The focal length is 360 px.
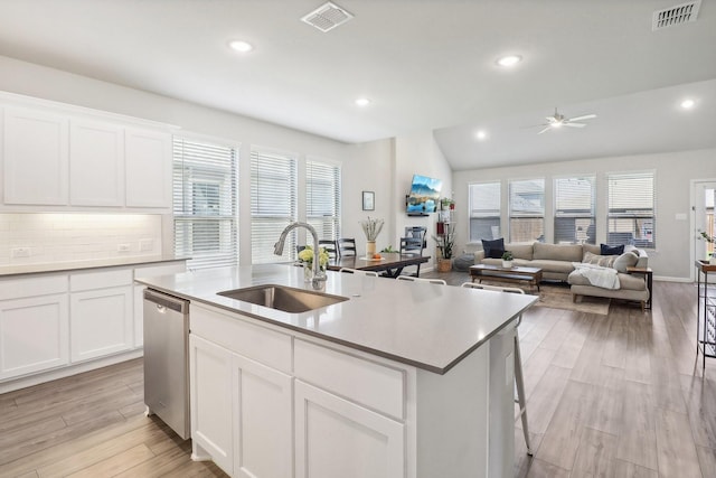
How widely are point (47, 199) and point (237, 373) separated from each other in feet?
8.77

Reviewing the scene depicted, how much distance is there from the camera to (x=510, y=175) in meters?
9.42

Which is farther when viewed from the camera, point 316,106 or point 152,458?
point 316,106

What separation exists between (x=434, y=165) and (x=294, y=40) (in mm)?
6816

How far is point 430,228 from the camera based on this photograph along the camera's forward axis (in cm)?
933

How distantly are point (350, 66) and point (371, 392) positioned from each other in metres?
2.88

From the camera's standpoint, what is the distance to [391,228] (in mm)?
7742

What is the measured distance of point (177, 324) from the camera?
2.09m

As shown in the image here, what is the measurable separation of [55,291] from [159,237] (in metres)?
1.22

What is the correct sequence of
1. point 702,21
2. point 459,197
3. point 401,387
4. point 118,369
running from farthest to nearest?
point 459,197
point 118,369
point 702,21
point 401,387

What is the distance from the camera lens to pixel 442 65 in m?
3.19

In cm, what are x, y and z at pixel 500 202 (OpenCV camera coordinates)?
(382, -99, 959)

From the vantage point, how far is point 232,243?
475cm

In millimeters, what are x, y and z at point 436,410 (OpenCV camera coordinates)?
(258, 560, 1172)

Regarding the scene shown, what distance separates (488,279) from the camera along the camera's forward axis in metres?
7.29

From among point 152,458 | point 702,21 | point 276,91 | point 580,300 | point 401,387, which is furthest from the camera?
point 580,300

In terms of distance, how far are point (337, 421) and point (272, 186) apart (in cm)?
432

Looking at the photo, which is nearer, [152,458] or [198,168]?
[152,458]

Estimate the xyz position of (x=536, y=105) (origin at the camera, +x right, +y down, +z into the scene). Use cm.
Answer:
(210, -157, 421)

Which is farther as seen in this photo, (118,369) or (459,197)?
(459,197)

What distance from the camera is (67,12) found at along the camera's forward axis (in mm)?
2404

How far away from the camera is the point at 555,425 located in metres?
2.33

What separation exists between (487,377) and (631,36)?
9.35 feet
